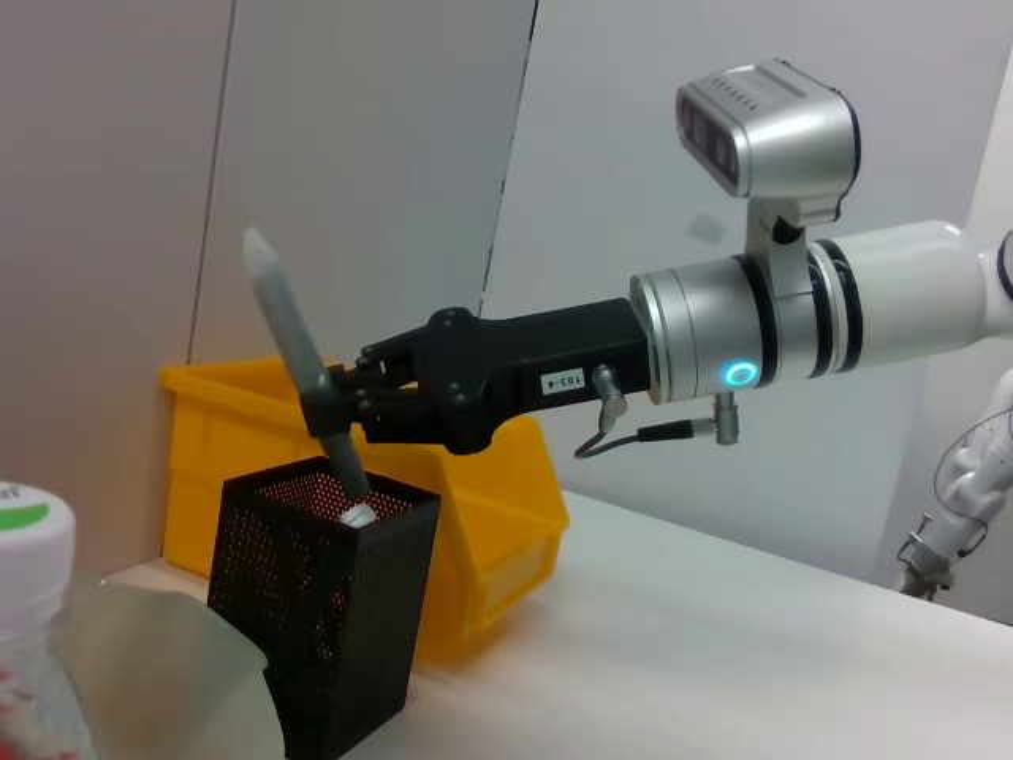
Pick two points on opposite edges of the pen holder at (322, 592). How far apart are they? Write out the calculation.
Physical span ≈ 9.6 cm
Edges: (210, 591), (417, 628)
Span in the image = √((417 − 210)² + (628 − 591)²) = 210 px
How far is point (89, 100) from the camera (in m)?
0.46
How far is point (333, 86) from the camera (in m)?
0.64
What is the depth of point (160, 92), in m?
0.50
